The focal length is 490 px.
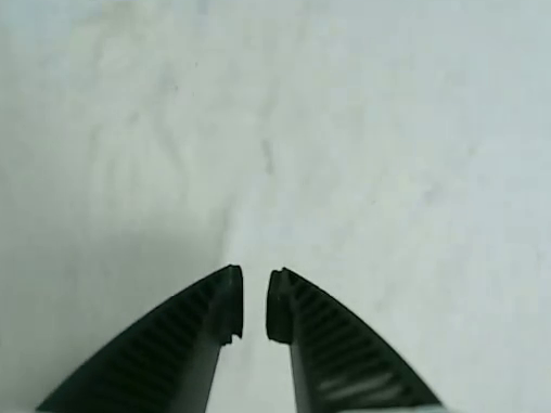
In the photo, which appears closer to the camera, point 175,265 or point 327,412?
point 327,412

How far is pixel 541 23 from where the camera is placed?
10.31 inches

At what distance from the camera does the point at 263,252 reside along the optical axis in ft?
0.628

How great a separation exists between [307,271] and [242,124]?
70mm

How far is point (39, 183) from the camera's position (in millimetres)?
186

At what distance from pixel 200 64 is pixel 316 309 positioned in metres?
0.144

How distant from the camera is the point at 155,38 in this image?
220mm

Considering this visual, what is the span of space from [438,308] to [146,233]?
11.7 centimetres

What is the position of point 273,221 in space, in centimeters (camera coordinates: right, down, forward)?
(-0.1, 0.6, 19.7)

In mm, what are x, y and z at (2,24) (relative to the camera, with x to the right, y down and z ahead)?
(-119, -79, 210)

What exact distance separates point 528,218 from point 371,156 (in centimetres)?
7.3

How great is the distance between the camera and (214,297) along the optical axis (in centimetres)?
12.1

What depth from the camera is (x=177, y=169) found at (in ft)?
0.651

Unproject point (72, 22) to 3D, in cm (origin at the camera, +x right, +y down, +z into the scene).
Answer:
(-9.1, -8.2, 21.6)

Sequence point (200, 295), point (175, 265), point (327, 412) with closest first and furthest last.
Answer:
point (327, 412), point (200, 295), point (175, 265)

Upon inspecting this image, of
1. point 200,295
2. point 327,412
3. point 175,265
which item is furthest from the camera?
point 175,265

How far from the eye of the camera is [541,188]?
224mm

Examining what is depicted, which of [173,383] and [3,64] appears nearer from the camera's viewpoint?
[173,383]

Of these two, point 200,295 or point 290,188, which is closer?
point 200,295

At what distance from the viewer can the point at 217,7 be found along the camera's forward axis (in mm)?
233

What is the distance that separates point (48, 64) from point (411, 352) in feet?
0.619

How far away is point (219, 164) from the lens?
0.665ft

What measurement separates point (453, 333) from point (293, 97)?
4.68 inches
